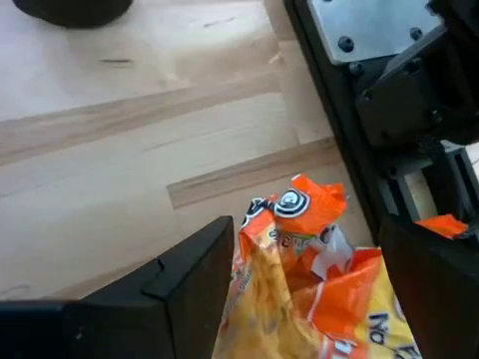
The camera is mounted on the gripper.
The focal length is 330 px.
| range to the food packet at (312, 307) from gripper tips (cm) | 4.9 |
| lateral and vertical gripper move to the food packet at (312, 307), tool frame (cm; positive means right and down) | 0.2, 4.7 |
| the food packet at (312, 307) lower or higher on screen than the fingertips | lower |
